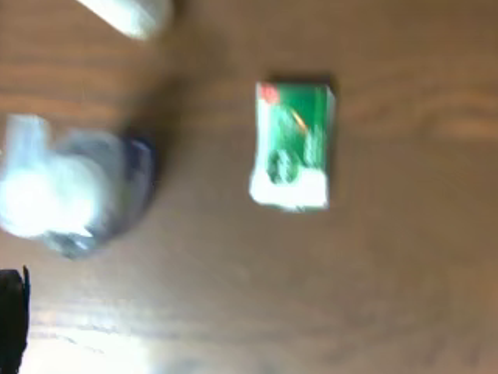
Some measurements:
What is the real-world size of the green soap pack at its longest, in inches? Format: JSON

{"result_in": 3.7}

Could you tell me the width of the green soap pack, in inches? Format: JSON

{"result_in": 2.1}

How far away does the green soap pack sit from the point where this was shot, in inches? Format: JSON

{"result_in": 14.9}

